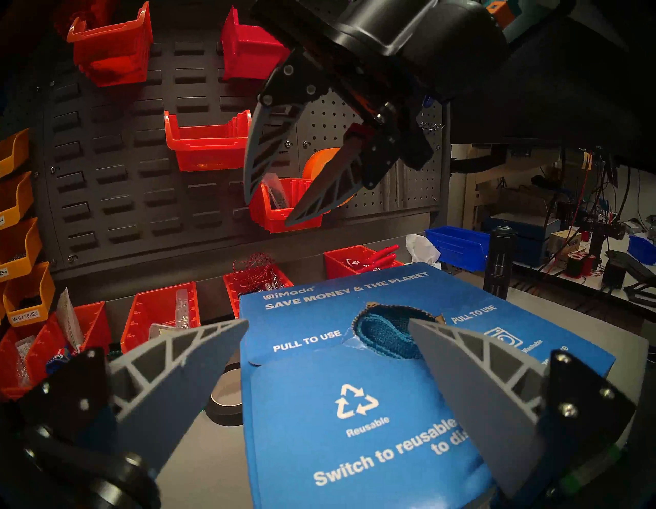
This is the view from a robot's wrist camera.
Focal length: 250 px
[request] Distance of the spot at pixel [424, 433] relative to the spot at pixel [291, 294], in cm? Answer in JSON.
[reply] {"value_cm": 13.5}
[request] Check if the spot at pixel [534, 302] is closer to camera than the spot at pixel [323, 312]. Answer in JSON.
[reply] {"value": false}
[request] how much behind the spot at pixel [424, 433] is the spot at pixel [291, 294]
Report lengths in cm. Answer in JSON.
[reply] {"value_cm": 11.4}
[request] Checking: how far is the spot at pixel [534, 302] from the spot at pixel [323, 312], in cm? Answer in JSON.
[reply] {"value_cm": 68.7}
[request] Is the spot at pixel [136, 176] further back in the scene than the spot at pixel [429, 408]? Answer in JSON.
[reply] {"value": true}
